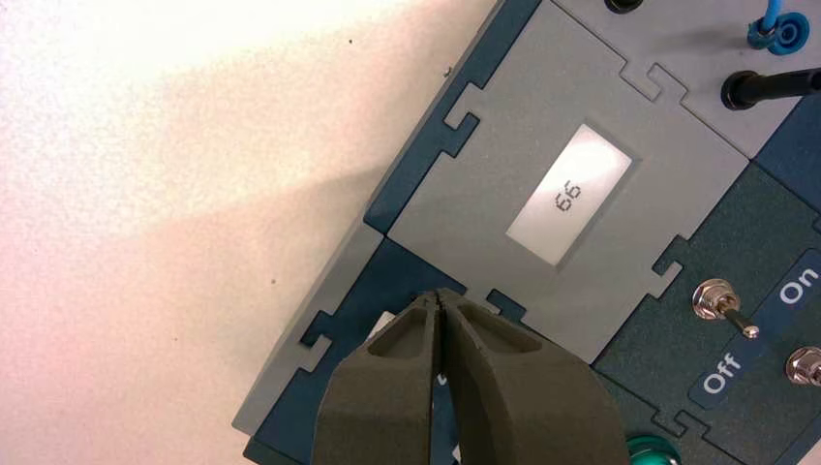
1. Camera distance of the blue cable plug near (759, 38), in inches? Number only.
5.7
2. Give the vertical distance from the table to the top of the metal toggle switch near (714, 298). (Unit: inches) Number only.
4.4
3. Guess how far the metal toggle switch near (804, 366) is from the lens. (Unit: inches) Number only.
6.7
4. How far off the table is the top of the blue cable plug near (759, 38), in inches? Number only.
3.6
